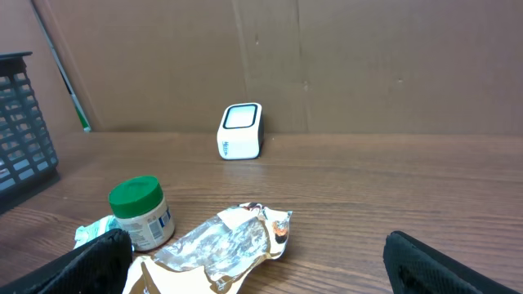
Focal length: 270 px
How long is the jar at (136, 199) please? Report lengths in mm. About 100 millimeters.
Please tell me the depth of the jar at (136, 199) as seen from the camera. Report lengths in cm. About 32.9 centimeters.
